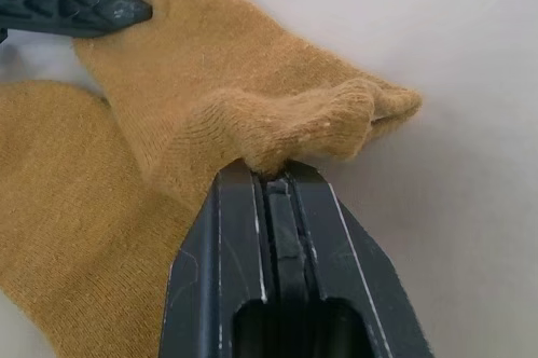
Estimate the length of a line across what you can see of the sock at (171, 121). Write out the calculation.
True span: about 12.7 cm
Edges: (6, 293), (269, 19)
Span in pixels = sqrt((269 - 6)^2 + (293 - 19)^2) = 380 px
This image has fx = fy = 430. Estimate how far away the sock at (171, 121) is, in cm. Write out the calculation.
Distance from the camera = focal length * true span / span in pixels = 430 * 12.7 / 380 = 14.4 cm
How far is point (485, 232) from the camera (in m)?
0.12
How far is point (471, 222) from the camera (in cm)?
11.9
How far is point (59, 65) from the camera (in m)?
0.20
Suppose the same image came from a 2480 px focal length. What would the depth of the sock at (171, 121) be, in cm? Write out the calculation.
Distance from the camera = focal length * true span / span in pixels = 2480 * 12.7 / 380 = 82.9 cm
